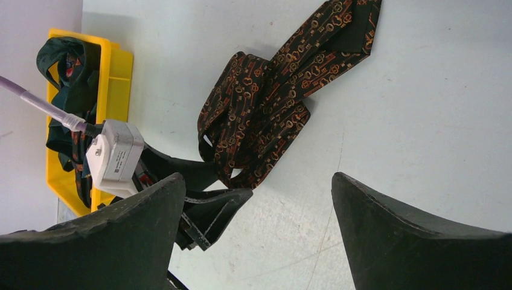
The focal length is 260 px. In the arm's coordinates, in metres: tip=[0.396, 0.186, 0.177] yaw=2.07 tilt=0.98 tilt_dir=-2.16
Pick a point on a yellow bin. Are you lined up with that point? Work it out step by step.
Yellow bin: at (116, 63)
Spot straight below the gripper: (344, 153)
Gap right in the image: about -0.393 m
Gap up in the image: about 0.149 m
Image right, in the arm's axes = (cos(yaw), sin(yaw)) = (cos(2.07), sin(2.07)) = (-0.479, 0.878)
Image up, in the arm's axes = (-sin(yaw), cos(yaw)) = (-0.878, -0.479)
Move = gap right * image right + gap up * image up = -0.393 * (-0.479, 0.878) + 0.149 * (-0.878, -0.479) = (0.057, -0.416) m
New position = tip + move = (0.396, 0.186) + (0.057, -0.416) = (0.453, -0.230) m
Distance to move = sqrt(0.057^2 + (-0.416)^2) = 0.420 m
Lined up (within 0.02 m)? 0.420 >= 0.02, so no
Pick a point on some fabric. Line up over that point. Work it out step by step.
Fabric: at (255, 114)
Spot straight below the gripper: (344, 153)
Gap right in the image: about -0.109 m
Gap up in the image: about 0.047 m
Image right, in the arm's axes = (cos(yaw), sin(yaw)) = (cos(2.07), sin(2.07)) = (-0.479, 0.878)
Image up, in the arm's axes = (-sin(yaw), cos(yaw)) = (-0.878, -0.479)
Move = gap right * image right + gap up * image up = -0.109 * (-0.479, 0.878) + 0.047 * (-0.878, -0.479) = (0.011, -0.118) m
New position = tip + move = (0.396, 0.186) + (0.011, -0.118) = (0.407, 0.068) m
Distance to move = sqrt(0.011^2 + (-0.118)^2) = 0.119 m
Lined up before the move (within 0.02 m)? 0.119 >= 0.02, so no
